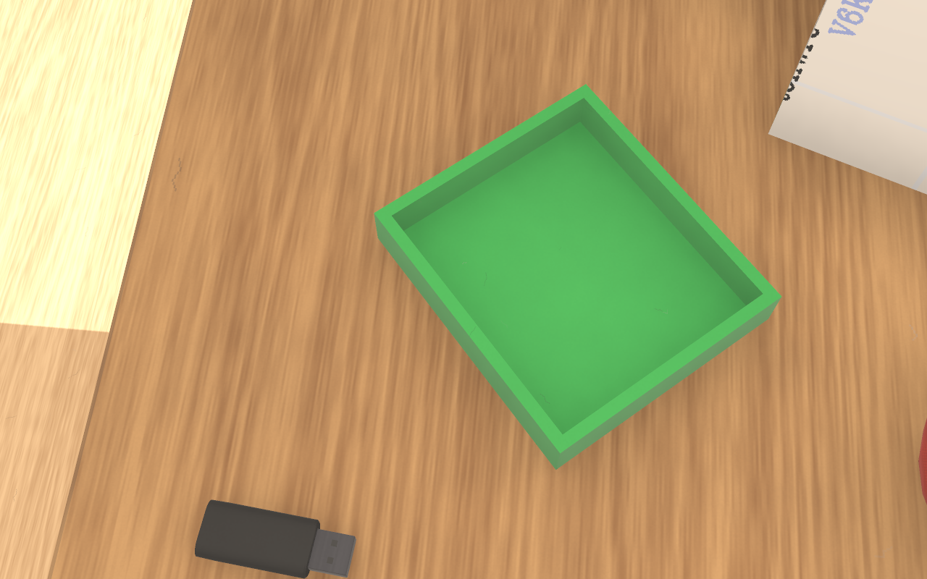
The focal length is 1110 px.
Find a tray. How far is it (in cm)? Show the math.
Position in the image: (573, 272)
Edge pixels: (485, 144), (671, 387)
Span in the image = √((671 - 485)² + (387 - 144)²) = 306 px
Actual span ≈ 10.4 cm
Depth = focal length × actual span / span in the image = 1110 × 10.4 / 306 = 37.7 cm
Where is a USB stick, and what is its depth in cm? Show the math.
Position in the image: (271, 541)
Edge pixels: (201, 527), (351, 557)
Span in the image = √((351 - 201)² + (557 - 527)²) = 153 px
Actual span ≈ 4.7 cm
Depth = focal length × actual span / span in the image = 1110 × 4.7 / 153 = 34.1 cm
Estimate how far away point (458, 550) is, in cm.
34.2
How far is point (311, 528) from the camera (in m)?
0.336
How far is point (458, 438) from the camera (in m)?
0.357
